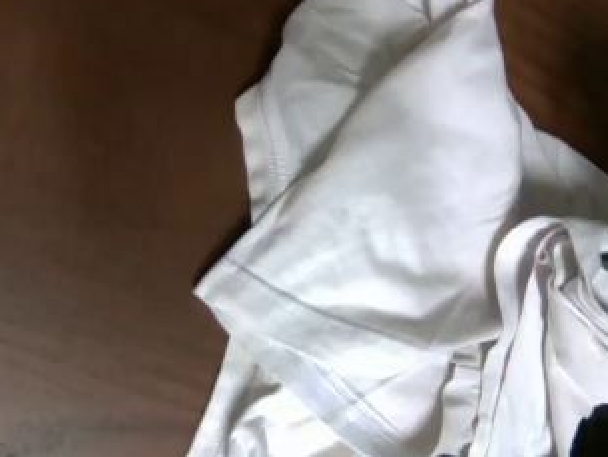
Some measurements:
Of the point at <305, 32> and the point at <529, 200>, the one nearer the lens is the point at <305, 32>.
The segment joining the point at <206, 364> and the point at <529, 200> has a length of nineteen centimetres.
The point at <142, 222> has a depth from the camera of twenty-eight centimetres.
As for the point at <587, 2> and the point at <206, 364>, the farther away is the point at <587, 2>.
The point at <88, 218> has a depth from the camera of twenty-eight centimetres.
